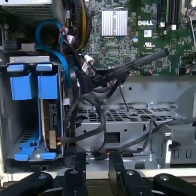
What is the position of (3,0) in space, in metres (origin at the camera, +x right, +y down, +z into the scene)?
(-0.094, -0.097, 0.184)

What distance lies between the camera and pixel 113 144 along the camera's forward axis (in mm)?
288

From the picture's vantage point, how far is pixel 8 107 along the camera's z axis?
0.775ft

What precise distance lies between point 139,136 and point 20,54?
0.676ft

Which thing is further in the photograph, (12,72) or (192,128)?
(192,128)

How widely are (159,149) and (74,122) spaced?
0.121 meters

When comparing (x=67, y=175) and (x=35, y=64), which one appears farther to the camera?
(x=35, y=64)

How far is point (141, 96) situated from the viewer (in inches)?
14.93

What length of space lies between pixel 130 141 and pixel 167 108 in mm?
123

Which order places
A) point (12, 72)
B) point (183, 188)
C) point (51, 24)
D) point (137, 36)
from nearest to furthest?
1. point (183, 188)
2. point (12, 72)
3. point (51, 24)
4. point (137, 36)

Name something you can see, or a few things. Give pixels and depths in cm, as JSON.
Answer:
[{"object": "green board", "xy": [145, 24], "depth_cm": 34.4}, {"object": "blue drive frames", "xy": [48, 87], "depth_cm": 21.2}, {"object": "grey sheet-metal drive cage", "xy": [19, 137], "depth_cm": 27.9}]

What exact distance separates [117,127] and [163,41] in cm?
18.0

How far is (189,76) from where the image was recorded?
379 mm

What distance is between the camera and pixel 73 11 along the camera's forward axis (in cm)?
32.6

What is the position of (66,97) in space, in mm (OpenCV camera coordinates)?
(-46, -1, 278)

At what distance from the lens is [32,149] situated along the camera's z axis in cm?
24.7

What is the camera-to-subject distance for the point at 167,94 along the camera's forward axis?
0.383m

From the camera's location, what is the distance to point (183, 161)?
30.5cm
